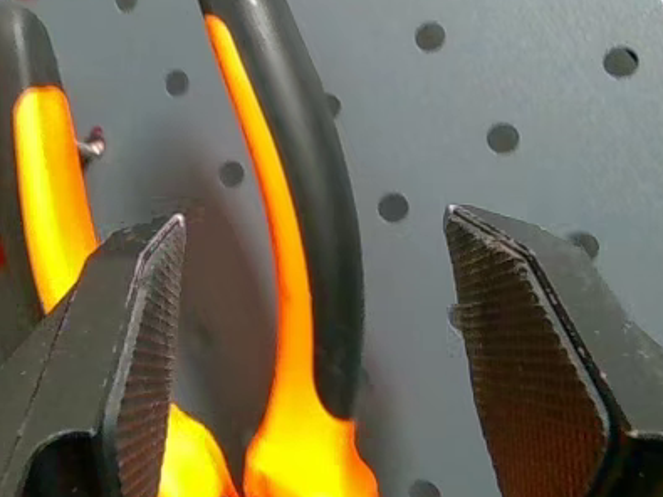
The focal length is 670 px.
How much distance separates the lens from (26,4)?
150mm

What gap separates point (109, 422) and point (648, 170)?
104 mm

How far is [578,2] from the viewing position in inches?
4.98

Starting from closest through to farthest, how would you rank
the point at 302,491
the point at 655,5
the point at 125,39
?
1. the point at 302,491
2. the point at 655,5
3. the point at 125,39

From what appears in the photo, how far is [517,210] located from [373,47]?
1.69 inches

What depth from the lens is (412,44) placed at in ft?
0.434

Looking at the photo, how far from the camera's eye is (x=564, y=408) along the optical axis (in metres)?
0.072

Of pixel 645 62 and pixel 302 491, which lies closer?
pixel 302 491

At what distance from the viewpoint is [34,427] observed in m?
0.060

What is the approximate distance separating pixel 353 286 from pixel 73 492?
4.9 centimetres

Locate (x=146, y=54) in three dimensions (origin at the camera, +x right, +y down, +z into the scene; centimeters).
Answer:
(-4.1, -4.4, 14.3)

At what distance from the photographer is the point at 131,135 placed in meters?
0.144

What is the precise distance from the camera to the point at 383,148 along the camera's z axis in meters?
0.133

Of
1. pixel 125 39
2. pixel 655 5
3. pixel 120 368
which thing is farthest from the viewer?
pixel 125 39

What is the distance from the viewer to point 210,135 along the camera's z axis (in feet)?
0.459

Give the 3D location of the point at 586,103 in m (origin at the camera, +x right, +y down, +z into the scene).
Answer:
(0.047, -0.027, 0.126)

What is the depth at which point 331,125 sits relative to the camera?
0.325 ft

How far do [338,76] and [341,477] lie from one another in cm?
7.7

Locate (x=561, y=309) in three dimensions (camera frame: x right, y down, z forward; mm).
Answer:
(24, 6, 75)

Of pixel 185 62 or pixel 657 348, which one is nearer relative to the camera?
pixel 657 348

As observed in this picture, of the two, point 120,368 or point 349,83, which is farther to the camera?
point 349,83

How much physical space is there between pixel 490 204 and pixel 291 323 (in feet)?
0.168

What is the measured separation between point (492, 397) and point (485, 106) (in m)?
0.061
